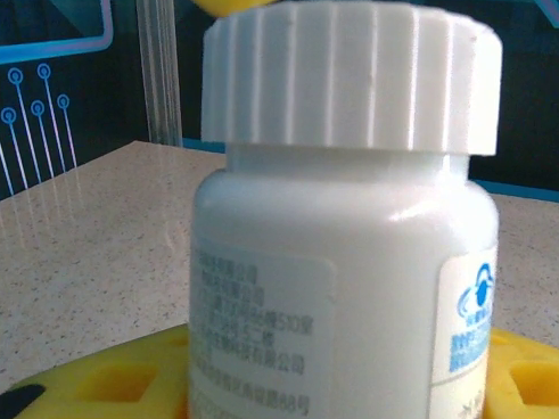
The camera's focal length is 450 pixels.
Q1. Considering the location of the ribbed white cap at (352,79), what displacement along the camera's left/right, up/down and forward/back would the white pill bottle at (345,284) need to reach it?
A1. right 0.1 centimetres, then up 2.3 centimetres, then back 0.0 centimetres

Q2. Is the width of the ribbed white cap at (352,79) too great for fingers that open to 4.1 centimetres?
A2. no

